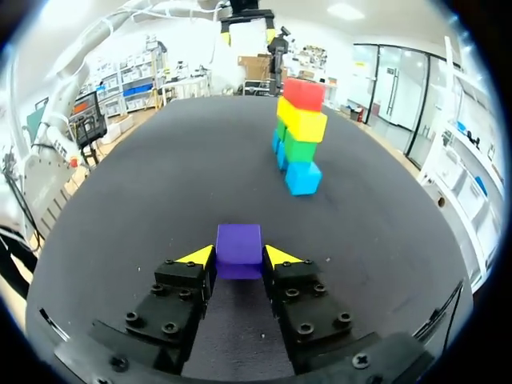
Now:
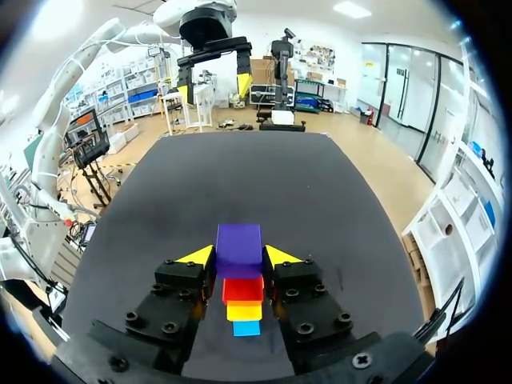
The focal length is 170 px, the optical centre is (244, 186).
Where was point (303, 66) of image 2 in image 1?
[296, 64]
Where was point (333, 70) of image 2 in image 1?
[324, 69]
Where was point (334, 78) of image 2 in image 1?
[326, 77]
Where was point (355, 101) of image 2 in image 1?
[345, 100]
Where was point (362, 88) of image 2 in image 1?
[352, 87]
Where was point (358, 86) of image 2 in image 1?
[348, 84]
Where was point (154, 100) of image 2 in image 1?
[148, 94]
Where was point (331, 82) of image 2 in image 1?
[322, 80]
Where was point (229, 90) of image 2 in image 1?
[223, 85]
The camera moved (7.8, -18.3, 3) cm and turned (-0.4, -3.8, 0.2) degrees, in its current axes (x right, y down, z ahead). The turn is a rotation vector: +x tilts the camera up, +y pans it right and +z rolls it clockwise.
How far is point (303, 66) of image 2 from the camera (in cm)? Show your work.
In image 1: (296, 64)
Lens distortion: too large to triangulate
Depth by eye ≈ 336.1 cm
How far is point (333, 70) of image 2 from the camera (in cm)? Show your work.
In image 1: (324, 69)
Lens distortion: too large to triangulate
Depth by eye ≈ 333.5 cm
